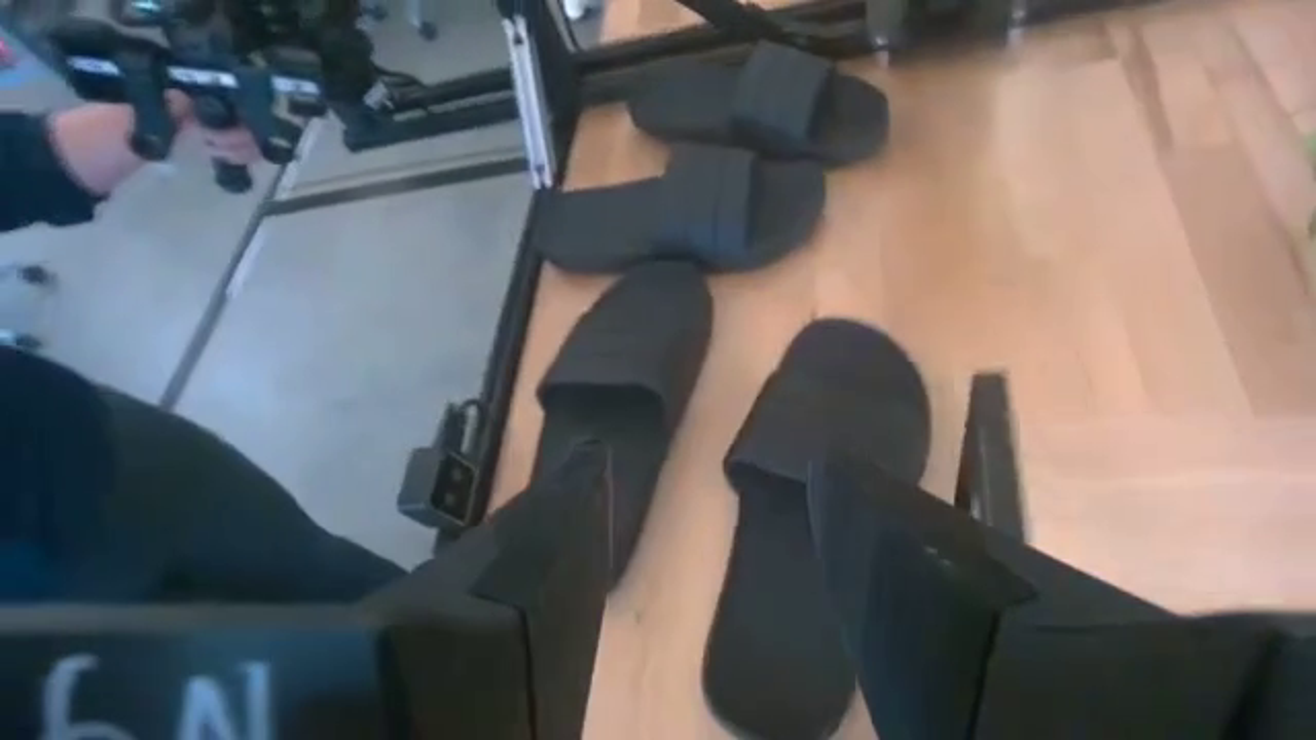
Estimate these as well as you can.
The strap @ (784, 75) — how wide is it in reality (centimetres)? Just the number.
7.0

Checking: how far is the strap @ (784, 75) from my camera right now (centimetres)? Just the number.
56.1

